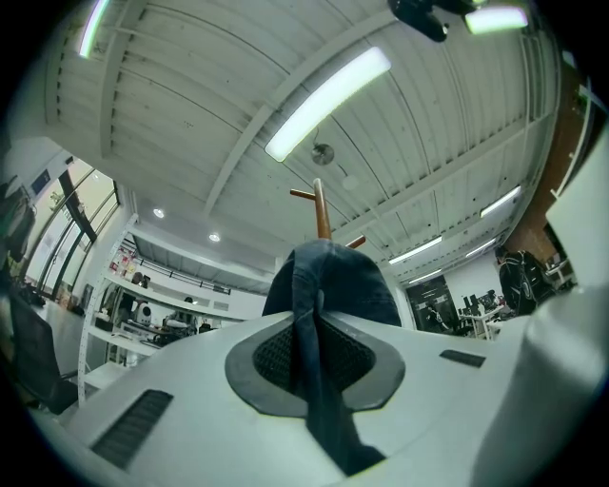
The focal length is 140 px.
- Could you estimate how far pixel (x=302, y=148) is from the camera? (Unit: feet) A rough figure will do.
- around 4 ft
- How far does pixel (x=275, y=145) lie from the point of view of this shot? (Unit: feet) A rough figure will do.
- around 3 ft
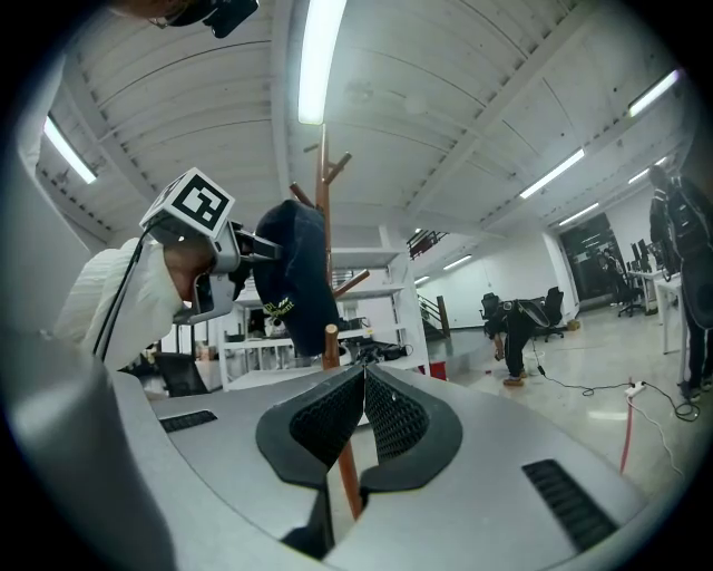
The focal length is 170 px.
- Could you estimate how far pixel (x=481, y=207) is from the camera? (Unit: feet) A rough figure will do.
- around 9 ft
- How far does pixel (x=313, y=176) lie from the point of view of this shot? (Unit: feet) A rough figure will do.
- around 6 ft
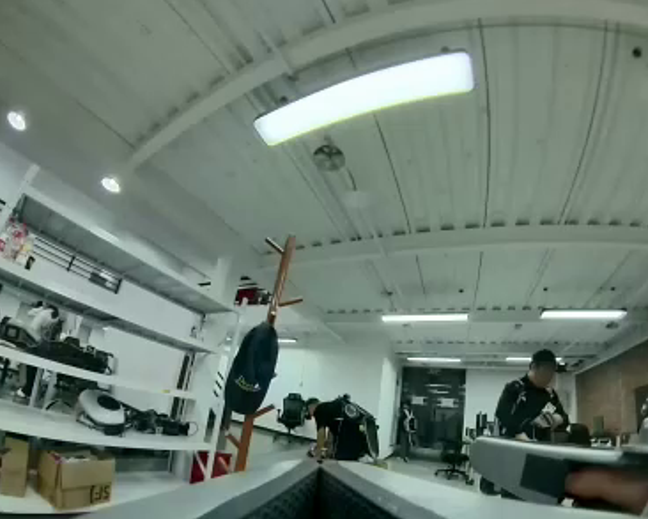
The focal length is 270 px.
- Could you estimate how far pixel (x=395, y=333) is from the camera? (Unit: feet) A rough figure will do.
- around 17 ft
- How far does pixel (x=466, y=482) lie from the point of view of this shot? (Unit: feet) A rough figure will do.
- around 11 ft
